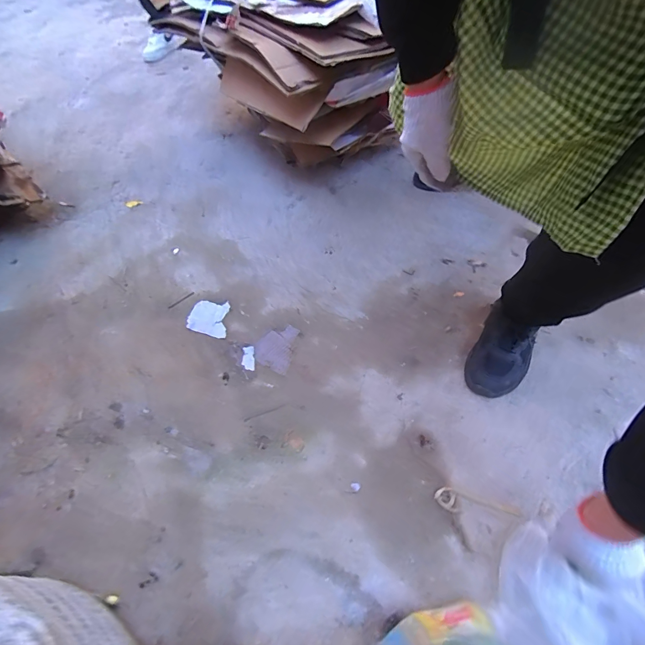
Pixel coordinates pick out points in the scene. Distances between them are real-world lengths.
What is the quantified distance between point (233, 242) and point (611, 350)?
0.938 meters

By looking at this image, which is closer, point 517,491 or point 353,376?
point 517,491

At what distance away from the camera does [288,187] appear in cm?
113.0

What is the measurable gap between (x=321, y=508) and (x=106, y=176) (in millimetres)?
1273

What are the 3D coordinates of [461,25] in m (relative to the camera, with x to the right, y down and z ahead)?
(0.154, -0.329, 0.391)

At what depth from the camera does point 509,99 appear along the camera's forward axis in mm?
416

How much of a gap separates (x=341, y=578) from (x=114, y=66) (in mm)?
2583

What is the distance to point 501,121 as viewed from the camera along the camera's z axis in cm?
42.6

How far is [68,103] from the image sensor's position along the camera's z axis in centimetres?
168.1

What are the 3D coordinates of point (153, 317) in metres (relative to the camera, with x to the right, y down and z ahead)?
(-0.399, -0.012, 0.830)

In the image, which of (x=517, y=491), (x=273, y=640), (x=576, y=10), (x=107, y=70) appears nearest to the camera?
(x=576, y=10)

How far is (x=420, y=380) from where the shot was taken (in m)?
0.716

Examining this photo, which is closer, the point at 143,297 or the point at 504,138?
the point at 504,138

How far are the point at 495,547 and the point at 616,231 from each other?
18.50 inches

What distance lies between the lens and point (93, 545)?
0.561 metres

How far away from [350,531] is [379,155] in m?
1.137

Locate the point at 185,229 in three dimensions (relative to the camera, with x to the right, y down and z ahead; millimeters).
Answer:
(-399, -272, 1028)

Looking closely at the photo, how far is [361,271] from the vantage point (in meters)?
0.888

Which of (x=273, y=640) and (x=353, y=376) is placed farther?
(x=353, y=376)

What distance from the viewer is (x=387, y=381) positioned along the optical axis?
2.345ft

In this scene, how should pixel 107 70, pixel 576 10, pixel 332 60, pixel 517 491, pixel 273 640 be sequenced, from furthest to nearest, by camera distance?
pixel 107 70
pixel 332 60
pixel 517 491
pixel 273 640
pixel 576 10

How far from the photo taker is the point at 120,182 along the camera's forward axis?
120.9 cm

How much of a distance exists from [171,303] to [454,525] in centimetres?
74.3
